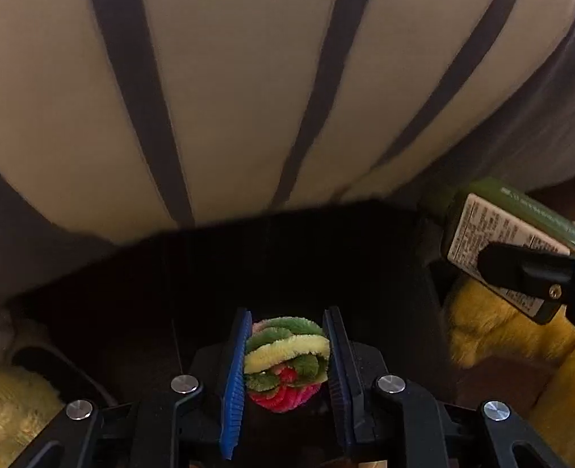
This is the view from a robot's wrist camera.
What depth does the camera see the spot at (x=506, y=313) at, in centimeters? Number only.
30
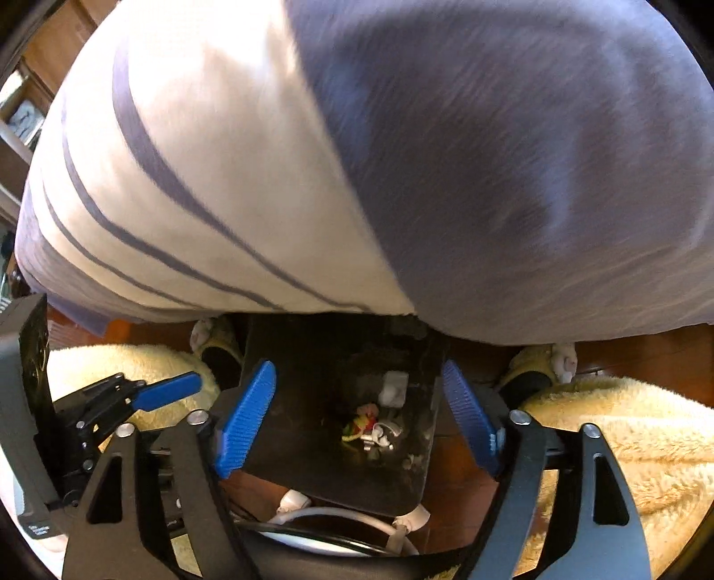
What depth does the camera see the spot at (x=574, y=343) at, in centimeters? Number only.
32
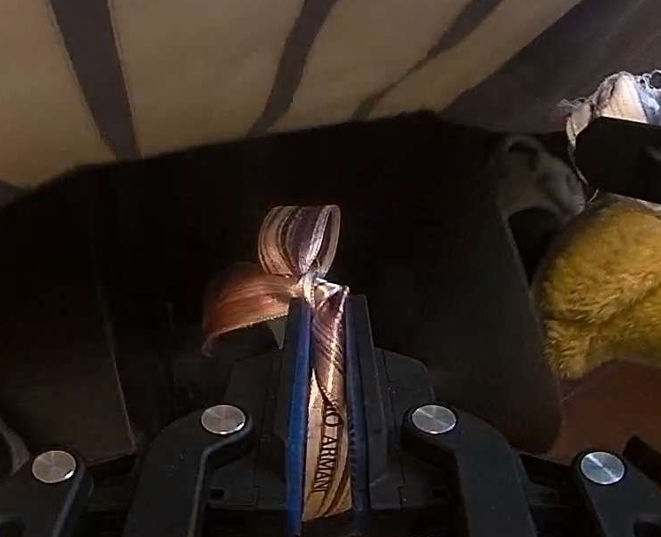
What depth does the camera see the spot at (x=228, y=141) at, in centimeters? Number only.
22
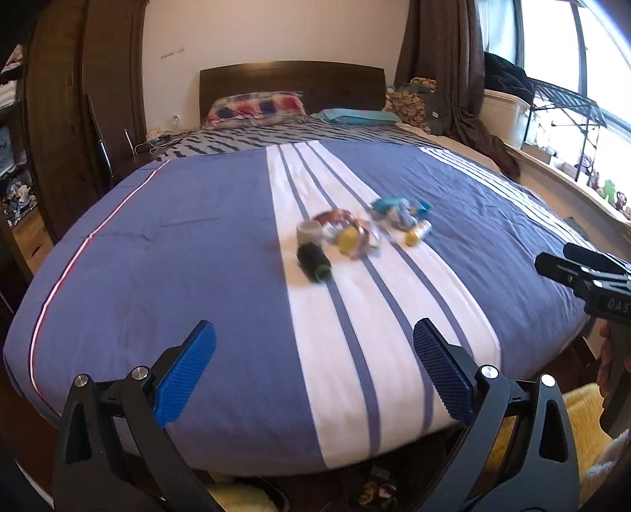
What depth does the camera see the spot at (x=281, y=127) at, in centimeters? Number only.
124
